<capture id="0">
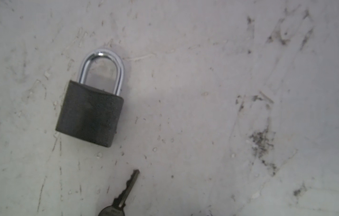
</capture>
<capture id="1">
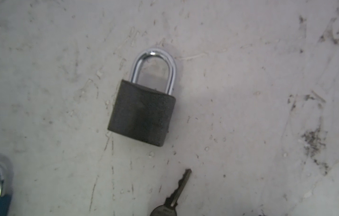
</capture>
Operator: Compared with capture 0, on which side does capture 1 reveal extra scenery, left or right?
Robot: Left
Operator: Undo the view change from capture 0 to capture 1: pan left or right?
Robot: Right
